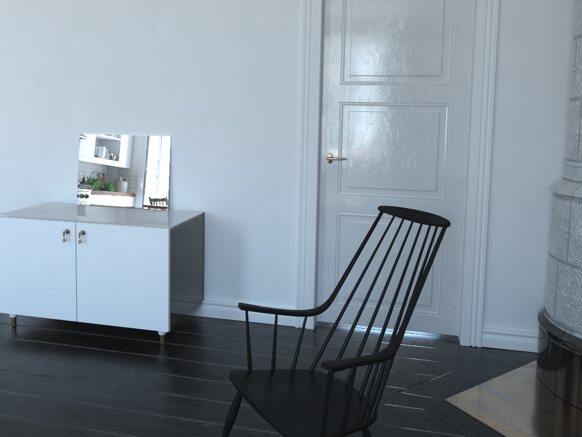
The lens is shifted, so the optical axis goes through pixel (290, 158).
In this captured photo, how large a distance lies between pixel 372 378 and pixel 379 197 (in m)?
1.62

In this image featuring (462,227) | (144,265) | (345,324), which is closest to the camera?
(144,265)

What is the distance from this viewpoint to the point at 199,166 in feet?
11.2

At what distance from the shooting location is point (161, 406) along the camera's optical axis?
2.38 m

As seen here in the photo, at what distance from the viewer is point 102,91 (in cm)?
352

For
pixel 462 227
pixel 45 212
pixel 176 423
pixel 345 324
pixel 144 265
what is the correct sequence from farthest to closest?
pixel 45 212, pixel 345 324, pixel 462 227, pixel 144 265, pixel 176 423

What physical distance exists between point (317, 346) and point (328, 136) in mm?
1303

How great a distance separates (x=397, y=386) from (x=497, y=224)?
1.14 meters

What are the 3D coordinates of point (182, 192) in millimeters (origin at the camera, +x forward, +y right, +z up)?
(3446, -745, -229)

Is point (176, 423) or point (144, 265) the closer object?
point (176, 423)

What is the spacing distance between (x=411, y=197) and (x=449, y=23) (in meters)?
1.10

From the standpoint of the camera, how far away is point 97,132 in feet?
11.6

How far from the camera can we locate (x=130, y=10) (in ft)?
11.3

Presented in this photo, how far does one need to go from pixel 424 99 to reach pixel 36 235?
8.31 ft

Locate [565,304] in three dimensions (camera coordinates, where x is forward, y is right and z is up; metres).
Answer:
(2.52, 1.38, -0.73)

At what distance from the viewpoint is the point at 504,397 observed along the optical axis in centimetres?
252

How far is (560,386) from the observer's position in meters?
2.52

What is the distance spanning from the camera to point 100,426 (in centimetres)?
222

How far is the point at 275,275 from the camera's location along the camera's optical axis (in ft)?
11.0

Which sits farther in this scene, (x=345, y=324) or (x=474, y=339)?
(x=345, y=324)

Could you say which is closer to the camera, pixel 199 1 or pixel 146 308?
pixel 146 308

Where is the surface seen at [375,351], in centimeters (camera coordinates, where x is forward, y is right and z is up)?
(195, 33, -75)

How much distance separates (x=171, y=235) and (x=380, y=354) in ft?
26.6
